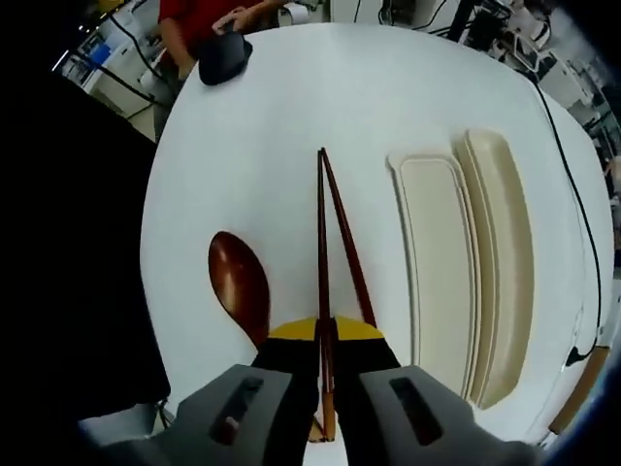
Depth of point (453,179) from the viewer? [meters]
Close to 0.13 meters.

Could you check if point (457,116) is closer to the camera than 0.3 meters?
yes

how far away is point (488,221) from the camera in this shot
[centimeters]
Looks like 11 centimeters.

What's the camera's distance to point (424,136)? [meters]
The depth is 0.14 meters.

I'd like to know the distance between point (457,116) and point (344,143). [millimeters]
Best guess: 121 millimeters.

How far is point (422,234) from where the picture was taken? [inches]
Approximately 5 inches.

